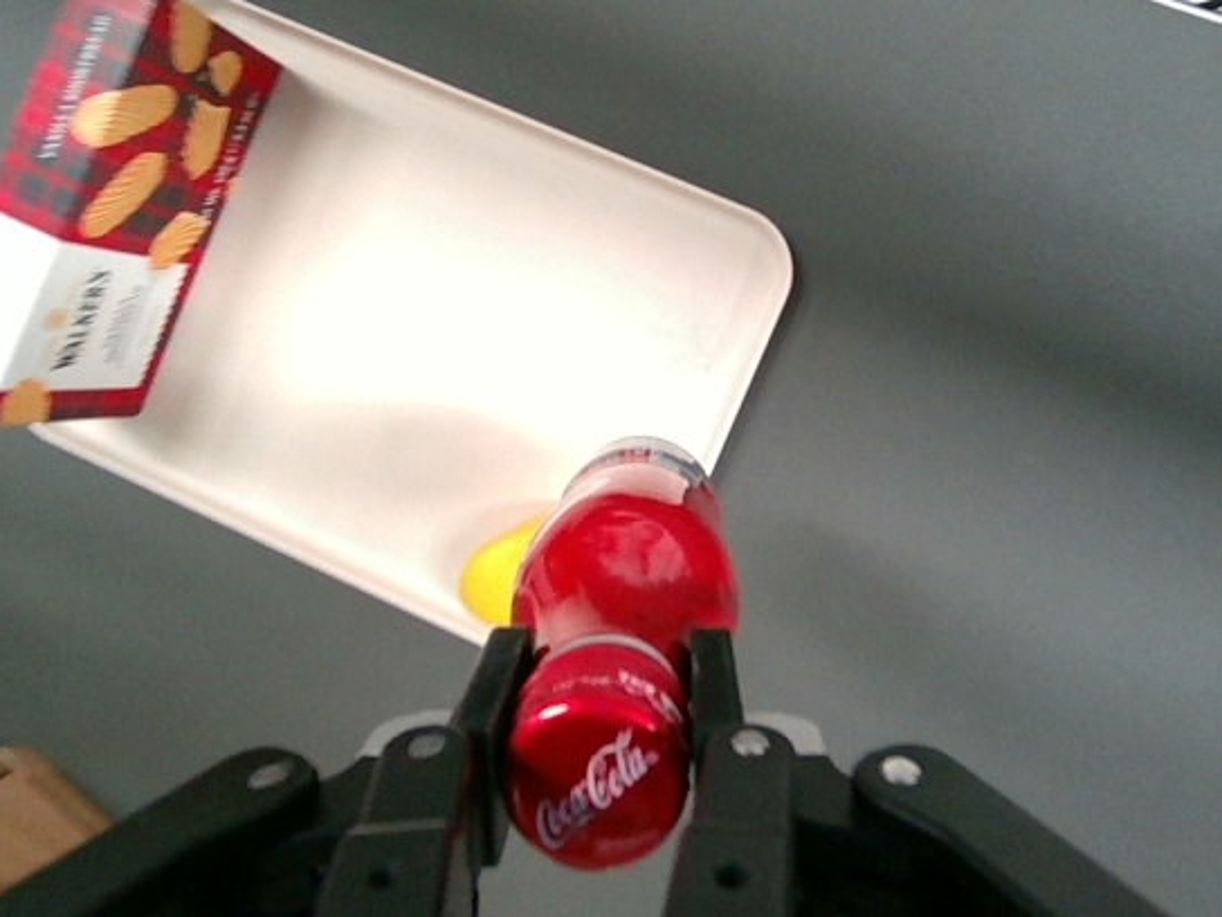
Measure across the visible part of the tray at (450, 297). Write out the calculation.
True size ≈ 27.4 cm
Opposite edges: (315, 566), (502, 111)
Apparent size = √((502 - 315)² + (566 - 111)²) = 492 px
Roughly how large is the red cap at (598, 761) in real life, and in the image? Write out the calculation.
True size ≈ 3.2 cm
Opposite edges: (598, 637), (598, 868)
Apparent size = 868 - 637 = 231 px
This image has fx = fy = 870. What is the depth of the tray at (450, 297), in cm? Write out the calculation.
Depth = focal length · true size / apparent size = 870 · 27.4 / 492 = 48.5 cm
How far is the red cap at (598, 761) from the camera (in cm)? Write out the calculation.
Depth = focal length · true size / apparent size = 870 · 3.2 / 231 = 12.1 cm
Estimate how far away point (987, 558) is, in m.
0.456
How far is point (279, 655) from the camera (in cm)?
48.8
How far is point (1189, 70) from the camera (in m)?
0.446
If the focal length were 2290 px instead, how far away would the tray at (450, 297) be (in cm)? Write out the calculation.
Depth = focal length · true size / apparent size = 2290 · 27.4 / 492 = 127.5 cm
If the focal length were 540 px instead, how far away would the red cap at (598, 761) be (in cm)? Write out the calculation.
Depth = focal length · true size / apparent size = 540 · 3.2 / 231 = 7.5 cm
